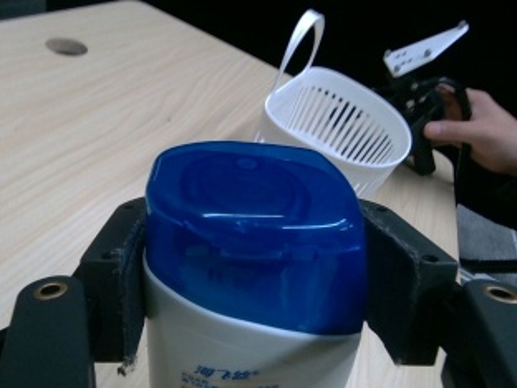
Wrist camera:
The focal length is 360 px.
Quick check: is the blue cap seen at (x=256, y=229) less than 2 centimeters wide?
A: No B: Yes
A
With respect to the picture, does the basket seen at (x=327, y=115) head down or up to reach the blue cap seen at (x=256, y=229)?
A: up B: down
B
